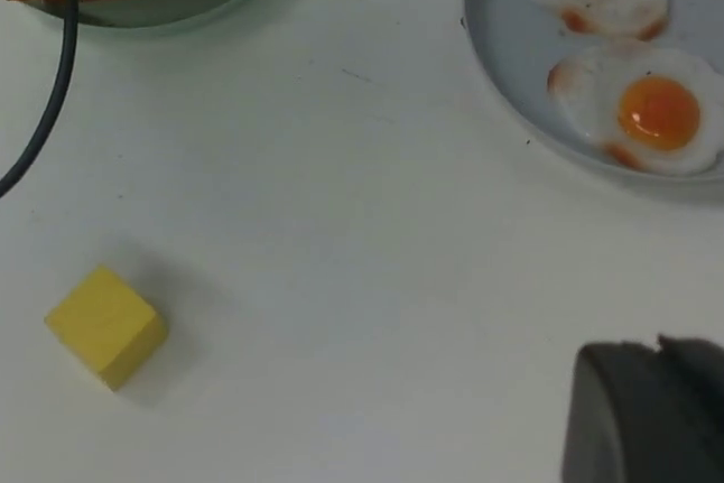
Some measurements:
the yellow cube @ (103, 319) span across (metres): 0.043
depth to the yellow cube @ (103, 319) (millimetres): 428
